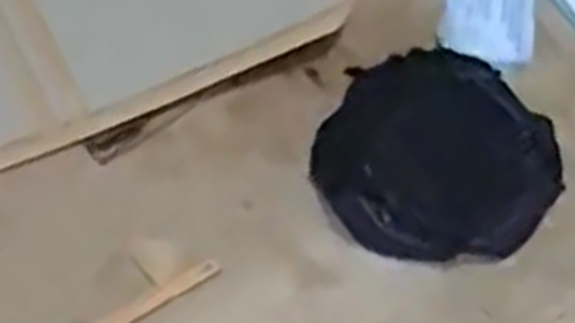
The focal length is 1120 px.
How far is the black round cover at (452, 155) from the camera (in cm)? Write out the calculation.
Edge pixels: (309, 155), (561, 155)
Physical size ≈ 18.0 cm
Size in pixels = 561 - 309 = 252 px
Distance from the camera = focal length × physical size / size in pixels = 1120 × 18.0 / 252 = 80.0 cm
